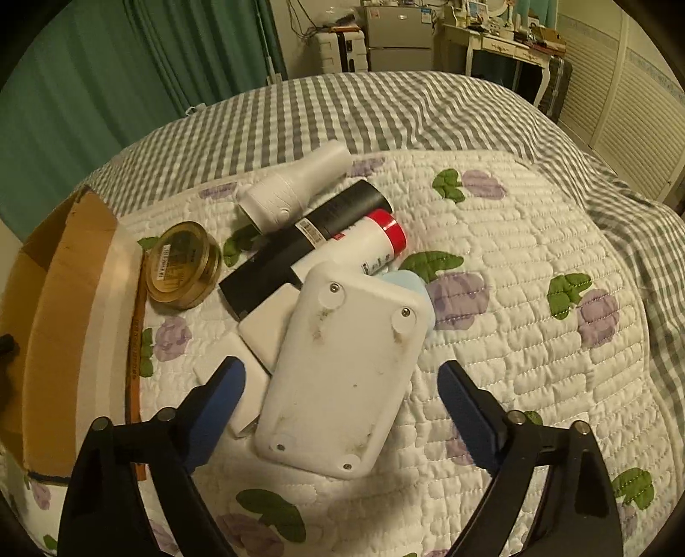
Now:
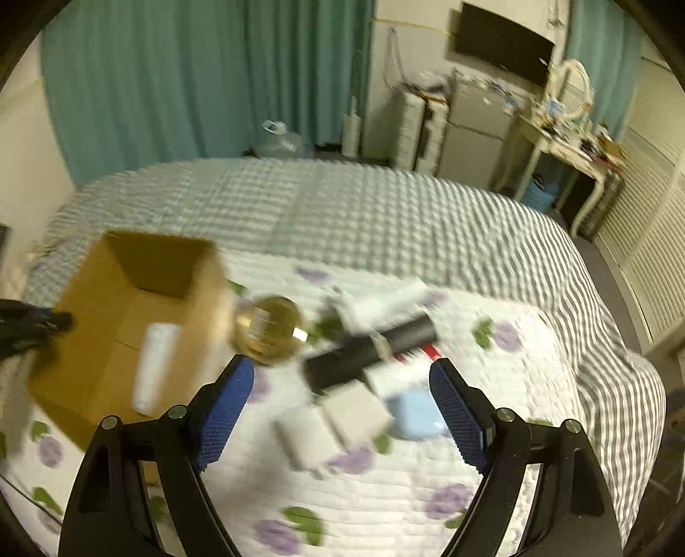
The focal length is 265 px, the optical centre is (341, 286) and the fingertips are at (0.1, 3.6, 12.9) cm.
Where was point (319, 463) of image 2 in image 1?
[252, 413]
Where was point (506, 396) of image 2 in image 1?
[509, 253]
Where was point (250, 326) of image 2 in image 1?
[156, 268]
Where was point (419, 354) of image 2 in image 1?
[364, 222]
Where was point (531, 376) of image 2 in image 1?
[534, 223]
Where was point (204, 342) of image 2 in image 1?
[96, 295]
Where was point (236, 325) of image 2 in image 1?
[145, 275]
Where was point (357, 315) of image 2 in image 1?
[260, 201]
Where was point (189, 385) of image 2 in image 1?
[83, 348]
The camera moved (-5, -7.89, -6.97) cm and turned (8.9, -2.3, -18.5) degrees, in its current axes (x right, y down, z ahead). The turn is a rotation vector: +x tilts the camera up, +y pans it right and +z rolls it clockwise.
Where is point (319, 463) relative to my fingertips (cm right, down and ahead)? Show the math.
In image 1: (252, 413)
Lens distortion: too large to triangulate
Estimated depth ≈ 19.2 cm
Right of the camera ≈ -1.9 cm
Down from the camera ≈ 15.3 cm
From the fingertips = (right, down, depth) − fingertips = (-1.9, 15.3, 19.2) − (0.1, 3.6, 12.9) = (-2.0, 11.7, 6.3) cm
If I closed now, would that point be between the fingertips? no
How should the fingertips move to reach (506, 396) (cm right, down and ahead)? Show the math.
In image 1: (509, 253)
Lens distortion: too large to triangulate
Estimated depth ≈ 23.4 cm
Right of the camera ≈ 18.3 cm
Down from the camera ≈ 12.2 cm
From the fingertips = (right, down, depth) − fingertips = (18.3, 12.2, 23.4) − (0.1, 3.6, 12.9) = (18.2, 8.6, 10.5) cm
If I closed now, would that point be between the fingertips? no
